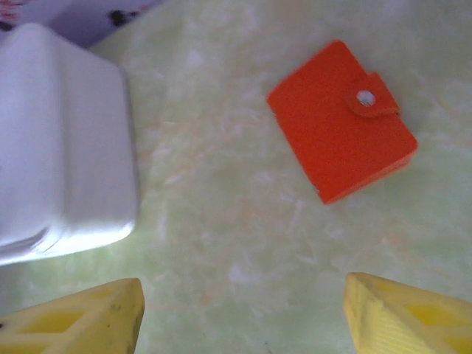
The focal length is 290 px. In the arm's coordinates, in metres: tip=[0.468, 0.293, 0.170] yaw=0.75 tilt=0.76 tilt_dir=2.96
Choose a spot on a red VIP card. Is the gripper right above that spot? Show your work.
Red VIP card: pixel (336, 110)
Where the gripper would land: (338, 248)
Error right in the image ≈ 0.011 m
Error up in the image ≈ 0.101 m
Image right, in the arm's axes = (cos(yaw), sin(yaw)) = (cos(0.75), sin(0.75)) = (0.732, 0.682)
Image up, in the arm's axes = (-sin(yaw), cos(yaw)) = (-0.682, 0.732)
Move = error right × image right + error up × image up = 0.011 × (0.732, 0.682) + 0.101 × (-0.682, 0.732) = (-0.061, 0.081) m
Target = tip + move = (0.468, 0.293) + (-0.061, 0.081) = (0.407, 0.374) m
Length of the move = √((-0.061)² + 0.081²) = 0.101 m
Lined up (within 0.02 m)? 0.101 ≥ 0.02, so no
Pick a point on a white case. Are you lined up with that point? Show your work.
White case: pixel (69, 191)
Where the gripper would land: (338, 248)
Error right in the image ≈ -0.209 m
Error up in the image ≈ 0.051 m
Image right, in the arm's axes = (cos(yaw), sin(yaw)) = (cos(0.75), sin(0.75)) = (0.732, 0.682)
Image up, in the arm's axes = (-sin(yaw), cos(yaw)) = (-0.682, 0.732)
Move = error right × image right + error up × image up = -0.209 × (0.732, 0.682) + 0.051 × (-0.682, 0.732) = (-0.188, -0.105) m
Target = tip + move = (0.468, 0.293) + (-0.188, -0.105) = (0.280, 0.188) m
Length of the move = √((-0.188)² + (-0.105)²) = 0.215 m
Lined up (within 0.02 m)? 0.215 ≥ 0.02, so no
